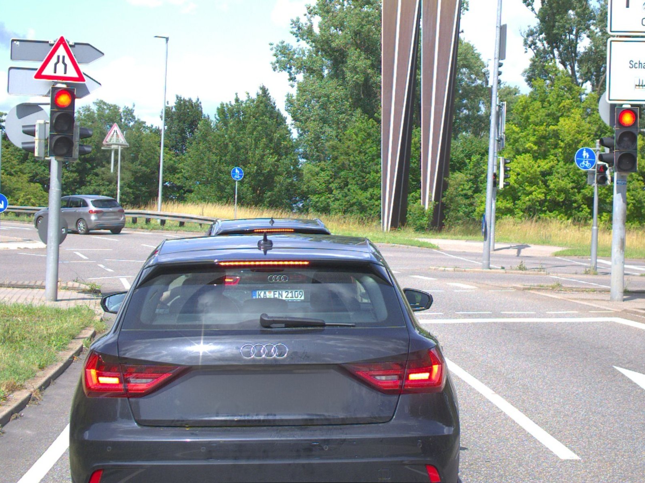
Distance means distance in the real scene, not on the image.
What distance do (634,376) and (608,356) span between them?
171 centimetres

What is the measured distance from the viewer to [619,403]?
11.4 m

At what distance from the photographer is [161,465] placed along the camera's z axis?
565cm

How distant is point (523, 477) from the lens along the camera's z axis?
7960 mm

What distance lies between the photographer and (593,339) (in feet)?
53.8

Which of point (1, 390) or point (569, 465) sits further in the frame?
point (1, 390)

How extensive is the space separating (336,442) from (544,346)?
10.2 m

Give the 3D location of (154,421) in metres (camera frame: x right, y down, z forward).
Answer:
(-0.70, 0.74, 5.76)

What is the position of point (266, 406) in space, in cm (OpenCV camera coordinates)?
(-24, 69, 584)

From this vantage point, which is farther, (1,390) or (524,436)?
(1,390)

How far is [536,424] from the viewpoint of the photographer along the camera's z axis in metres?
9.99

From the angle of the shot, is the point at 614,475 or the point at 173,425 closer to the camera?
the point at 173,425

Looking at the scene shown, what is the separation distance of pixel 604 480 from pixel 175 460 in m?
3.30

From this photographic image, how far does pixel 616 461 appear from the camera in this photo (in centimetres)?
859

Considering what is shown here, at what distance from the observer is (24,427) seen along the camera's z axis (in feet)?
33.1

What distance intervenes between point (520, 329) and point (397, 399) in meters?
12.3

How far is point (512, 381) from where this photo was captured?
12.4m

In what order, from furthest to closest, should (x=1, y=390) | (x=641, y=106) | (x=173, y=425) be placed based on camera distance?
(x=641, y=106) > (x=1, y=390) > (x=173, y=425)

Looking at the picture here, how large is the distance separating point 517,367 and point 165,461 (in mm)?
8369

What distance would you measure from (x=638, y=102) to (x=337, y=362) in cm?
1868

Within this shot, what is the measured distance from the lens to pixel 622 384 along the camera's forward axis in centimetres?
1242

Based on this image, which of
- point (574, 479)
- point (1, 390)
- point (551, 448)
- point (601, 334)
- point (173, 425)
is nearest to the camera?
point (173, 425)

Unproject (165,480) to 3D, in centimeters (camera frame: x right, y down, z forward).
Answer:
(-64, 97, 563)
